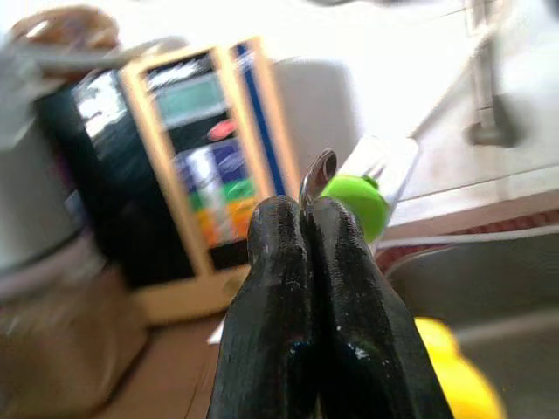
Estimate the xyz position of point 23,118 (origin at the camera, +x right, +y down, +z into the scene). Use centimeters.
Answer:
(-24.6, -8.8, 33.0)

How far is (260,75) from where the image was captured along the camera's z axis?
337mm

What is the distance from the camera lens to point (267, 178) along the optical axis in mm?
362

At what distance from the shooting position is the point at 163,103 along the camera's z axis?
342 millimetres

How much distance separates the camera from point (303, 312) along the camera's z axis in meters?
0.06

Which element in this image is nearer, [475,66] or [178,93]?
[178,93]

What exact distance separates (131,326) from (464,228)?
43.7 cm

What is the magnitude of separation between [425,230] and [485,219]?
0.267 feet

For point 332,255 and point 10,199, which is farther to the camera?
point 10,199

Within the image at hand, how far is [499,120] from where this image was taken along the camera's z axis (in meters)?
0.50

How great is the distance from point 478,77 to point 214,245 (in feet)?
1.37

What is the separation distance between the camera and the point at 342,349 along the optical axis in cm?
5.7

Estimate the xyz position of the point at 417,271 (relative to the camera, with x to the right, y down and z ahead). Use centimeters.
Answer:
(17.7, 7.9, 46.3)

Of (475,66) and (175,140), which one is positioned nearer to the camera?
(175,140)

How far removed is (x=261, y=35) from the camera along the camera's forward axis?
0.33 m

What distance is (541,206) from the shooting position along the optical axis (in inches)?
19.40
